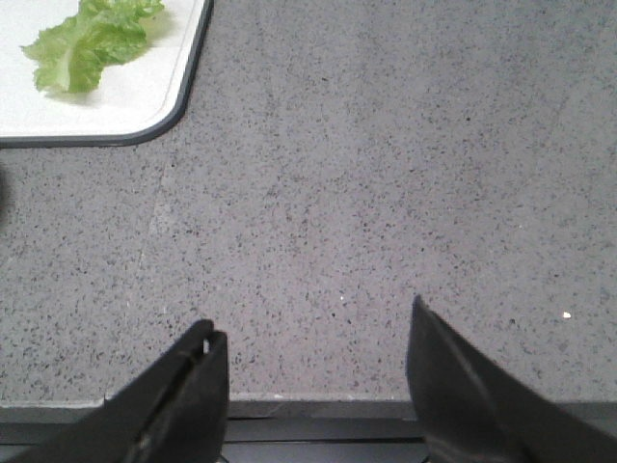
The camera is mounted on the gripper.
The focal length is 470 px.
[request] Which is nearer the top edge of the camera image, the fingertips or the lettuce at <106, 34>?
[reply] The lettuce at <106, 34> is closer to the top edge than the fingertips.
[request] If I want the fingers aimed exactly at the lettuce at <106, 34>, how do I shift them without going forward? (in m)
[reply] About 0.186 metres to the left and 0.076 metres up.
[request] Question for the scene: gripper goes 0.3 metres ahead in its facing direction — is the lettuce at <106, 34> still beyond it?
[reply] yes
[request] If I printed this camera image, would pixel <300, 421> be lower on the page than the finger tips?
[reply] Yes.
